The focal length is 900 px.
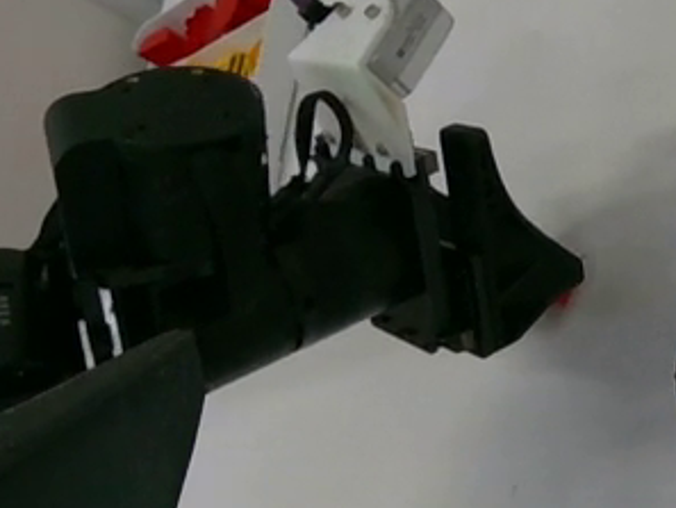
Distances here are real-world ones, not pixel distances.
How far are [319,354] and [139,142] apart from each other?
13.18 inches

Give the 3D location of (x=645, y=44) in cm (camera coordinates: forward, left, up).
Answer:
(46.4, -16.6, 11.4)

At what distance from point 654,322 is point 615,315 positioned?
0.074ft

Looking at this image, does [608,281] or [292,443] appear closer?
[608,281]

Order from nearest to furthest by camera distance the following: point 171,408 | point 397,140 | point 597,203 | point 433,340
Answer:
point 171,408, point 397,140, point 433,340, point 597,203

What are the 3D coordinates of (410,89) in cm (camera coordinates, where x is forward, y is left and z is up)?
(33.6, -2.8, 6.2)

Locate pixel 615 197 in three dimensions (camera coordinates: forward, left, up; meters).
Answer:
(0.447, -0.143, 0.029)

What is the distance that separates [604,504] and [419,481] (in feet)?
0.40

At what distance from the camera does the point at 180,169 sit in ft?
0.94

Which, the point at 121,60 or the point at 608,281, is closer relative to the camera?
the point at 608,281

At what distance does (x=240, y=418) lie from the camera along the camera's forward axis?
25.50 inches

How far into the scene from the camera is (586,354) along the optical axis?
0.43 metres

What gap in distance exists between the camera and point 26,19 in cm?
101.0

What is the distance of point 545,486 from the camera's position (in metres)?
0.42

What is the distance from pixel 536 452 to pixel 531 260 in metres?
0.10

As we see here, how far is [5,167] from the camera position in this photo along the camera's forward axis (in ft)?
3.14

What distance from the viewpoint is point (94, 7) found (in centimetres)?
106.3

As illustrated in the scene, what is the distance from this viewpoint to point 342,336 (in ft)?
1.93

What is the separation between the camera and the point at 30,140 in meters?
0.98

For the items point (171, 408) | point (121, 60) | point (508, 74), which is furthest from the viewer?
point (121, 60)

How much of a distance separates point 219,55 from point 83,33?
29.5cm

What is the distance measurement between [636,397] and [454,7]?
32.2 cm

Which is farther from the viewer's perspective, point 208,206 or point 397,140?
point 397,140
